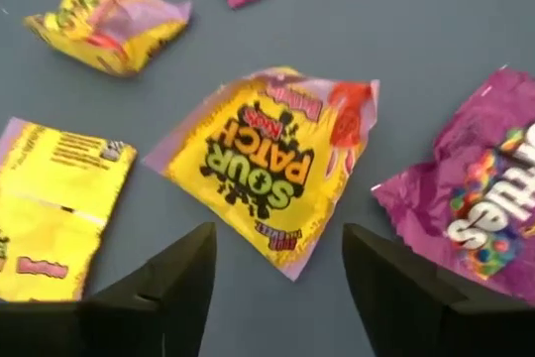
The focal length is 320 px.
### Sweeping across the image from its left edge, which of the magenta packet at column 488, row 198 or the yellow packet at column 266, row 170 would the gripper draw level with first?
the yellow packet

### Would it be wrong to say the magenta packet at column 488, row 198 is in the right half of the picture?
no

